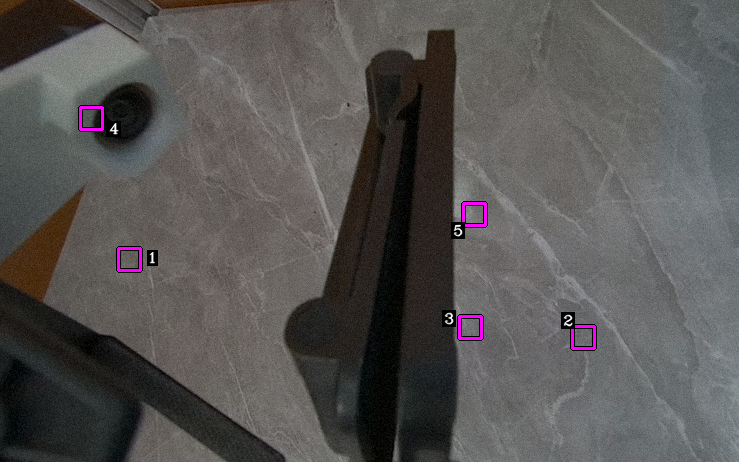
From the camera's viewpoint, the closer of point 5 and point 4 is point 4.
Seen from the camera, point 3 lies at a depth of 27.4 cm.
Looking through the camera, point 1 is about 48.8 cm away.
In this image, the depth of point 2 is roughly 23.7 cm.
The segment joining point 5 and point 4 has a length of 21.7 cm.
